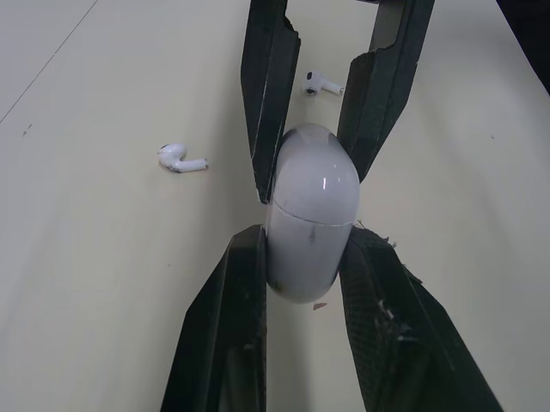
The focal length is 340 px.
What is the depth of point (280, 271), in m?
0.081
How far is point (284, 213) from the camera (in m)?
0.075
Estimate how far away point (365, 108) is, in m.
0.092
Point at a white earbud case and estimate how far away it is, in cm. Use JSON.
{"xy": [311, 215], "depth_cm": 7.3}
